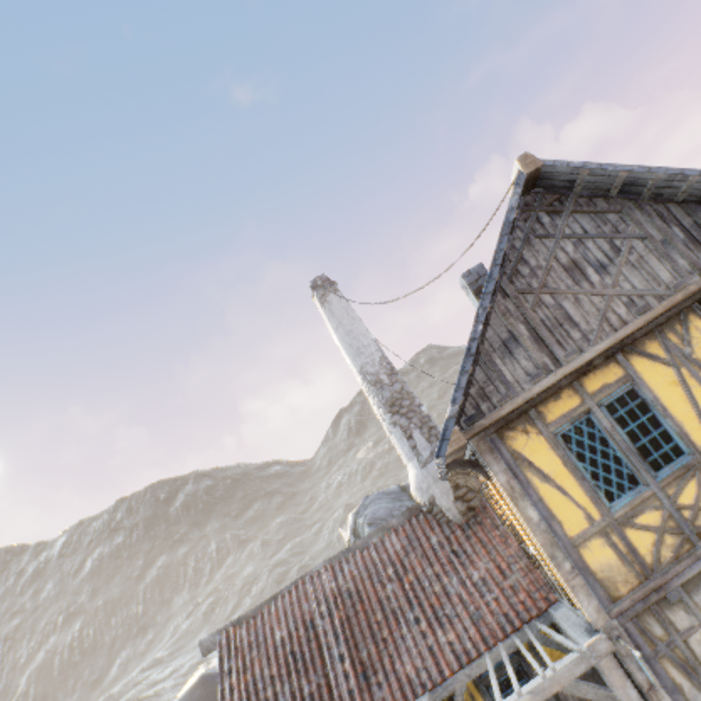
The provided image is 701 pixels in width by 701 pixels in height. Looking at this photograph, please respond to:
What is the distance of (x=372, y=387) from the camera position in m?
13.4

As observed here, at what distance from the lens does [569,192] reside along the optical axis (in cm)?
836

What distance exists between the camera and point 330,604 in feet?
38.3

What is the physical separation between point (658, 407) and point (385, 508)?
13957mm

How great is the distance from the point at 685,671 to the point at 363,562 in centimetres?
691

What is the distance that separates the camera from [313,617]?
38.4 ft

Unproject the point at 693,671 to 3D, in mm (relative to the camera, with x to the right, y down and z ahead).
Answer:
(4381, 4084, 6513)

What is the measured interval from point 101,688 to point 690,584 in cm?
9150

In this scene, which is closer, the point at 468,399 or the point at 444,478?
the point at 468,399

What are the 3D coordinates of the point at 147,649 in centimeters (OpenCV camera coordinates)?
(-2842, 4257, 7970)

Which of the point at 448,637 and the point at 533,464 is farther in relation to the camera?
the point at 448,637

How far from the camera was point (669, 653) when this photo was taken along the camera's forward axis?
659cm

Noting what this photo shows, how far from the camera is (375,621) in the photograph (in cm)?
1100

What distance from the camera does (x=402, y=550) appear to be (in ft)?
39.1

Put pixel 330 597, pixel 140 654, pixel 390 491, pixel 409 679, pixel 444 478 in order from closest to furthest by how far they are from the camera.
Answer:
pixel 409 679 → pixel 444 478 → pixel 330 597 → pixel 390 491 → pixel 140 654

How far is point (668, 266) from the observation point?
7.77 meters

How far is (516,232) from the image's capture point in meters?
8.36

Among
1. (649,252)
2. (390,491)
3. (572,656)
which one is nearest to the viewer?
(572,656)

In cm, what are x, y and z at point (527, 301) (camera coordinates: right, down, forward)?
(273, -74, 800)

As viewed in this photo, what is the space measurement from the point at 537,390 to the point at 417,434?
5.39 meters

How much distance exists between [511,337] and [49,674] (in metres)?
99.8

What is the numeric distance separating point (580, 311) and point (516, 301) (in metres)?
0.96

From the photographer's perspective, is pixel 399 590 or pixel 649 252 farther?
pixel 399 590
